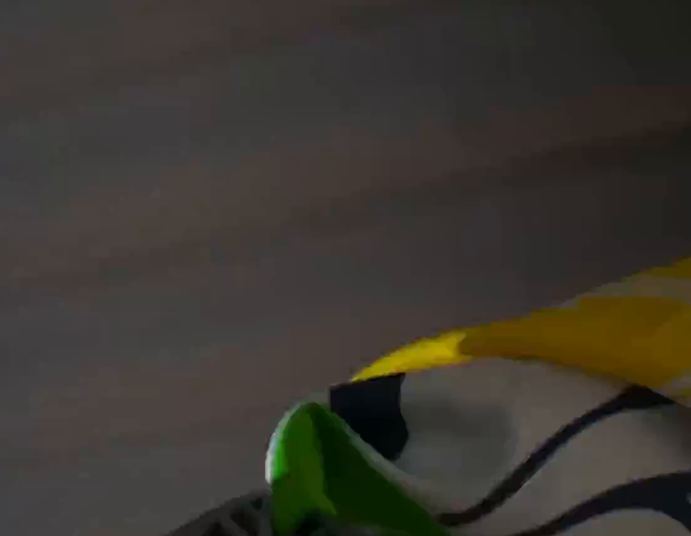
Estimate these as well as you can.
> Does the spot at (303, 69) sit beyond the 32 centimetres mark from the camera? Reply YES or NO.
YES
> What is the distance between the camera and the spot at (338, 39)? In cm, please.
74.2 centimetres
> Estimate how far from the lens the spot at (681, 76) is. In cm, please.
82.7 centimetres
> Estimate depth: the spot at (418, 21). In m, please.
0.753 metres
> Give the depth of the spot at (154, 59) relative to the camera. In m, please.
0.708 metres
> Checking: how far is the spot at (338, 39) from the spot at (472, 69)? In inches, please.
6.8 inches
